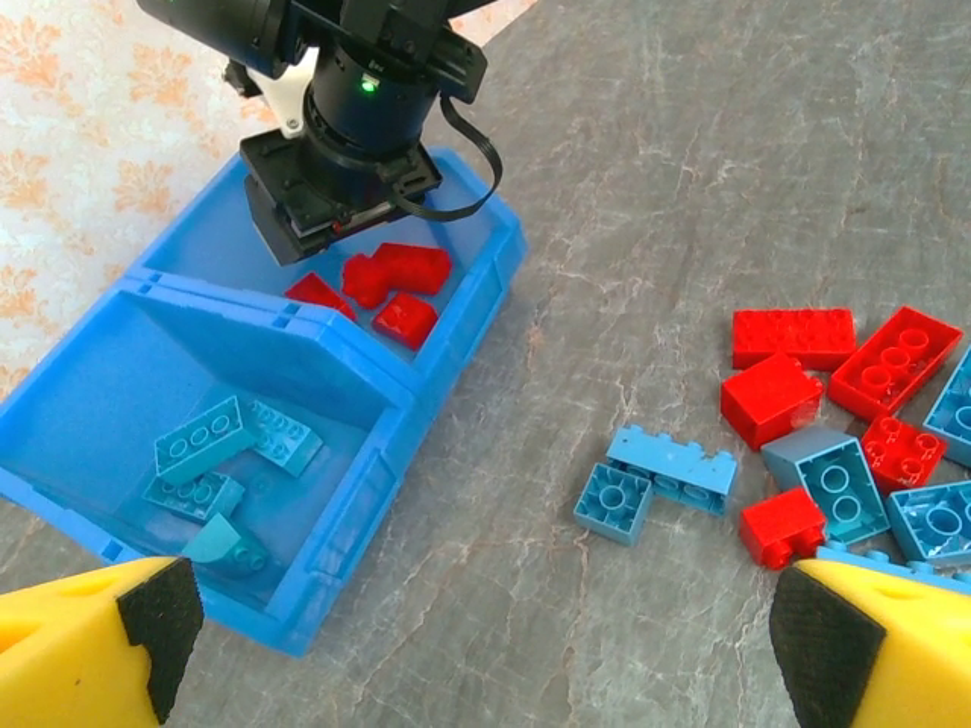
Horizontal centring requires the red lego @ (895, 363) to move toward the left.
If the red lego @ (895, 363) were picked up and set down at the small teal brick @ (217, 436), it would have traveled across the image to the left.
